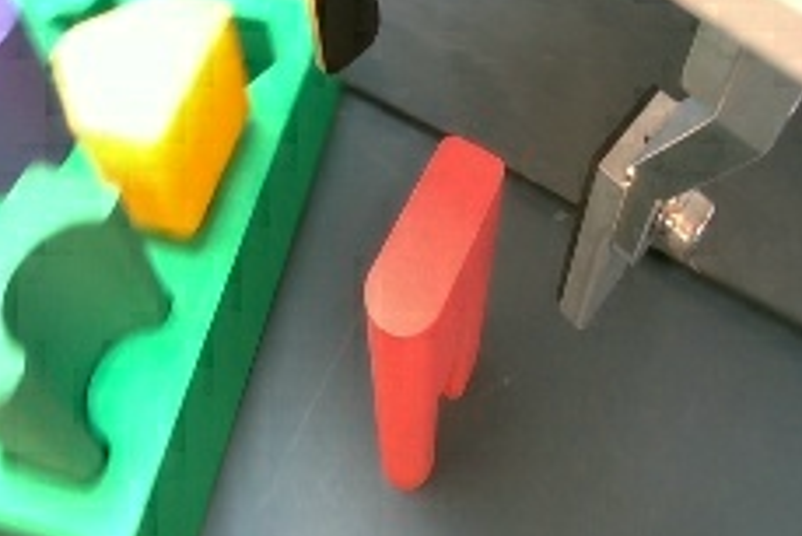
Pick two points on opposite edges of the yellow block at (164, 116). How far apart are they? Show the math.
True span ≈ 6.6 cm
Edges: (81, 142), (242, 93)
Span in pixels = √((242 - 81)² + (142 - 93)²) = 168 px
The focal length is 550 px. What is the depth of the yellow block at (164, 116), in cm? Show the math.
Depth = focal length · true span / span in pixels = 550 · 6.6 / 168 = 21.6 cm
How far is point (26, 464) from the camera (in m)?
0.18
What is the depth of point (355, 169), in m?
0.32
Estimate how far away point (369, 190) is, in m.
0.31
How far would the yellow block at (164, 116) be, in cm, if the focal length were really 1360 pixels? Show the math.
Depth = focal length · true span / span in pixels = 1360 · 6.6 / 168 = 53.4 cm
